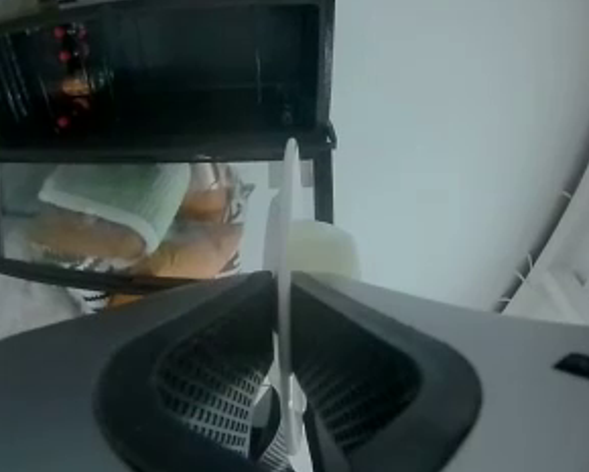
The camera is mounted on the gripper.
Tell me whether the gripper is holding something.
Yes, a thin white object.
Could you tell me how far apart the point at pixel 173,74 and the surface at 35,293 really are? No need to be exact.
About 918mm.
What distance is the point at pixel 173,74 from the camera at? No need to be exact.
About 821mm.
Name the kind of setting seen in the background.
Indoors, by a black-framed shelf and a pale wall.
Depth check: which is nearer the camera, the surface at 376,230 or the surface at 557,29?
The surface at 557,29.
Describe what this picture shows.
A dark gripper holds a thin, pale object upright in front of a black-framed shelf unit with orange-brown and pale green items on it, beside a plain light wall.
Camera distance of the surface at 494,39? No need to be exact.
About 900mm.
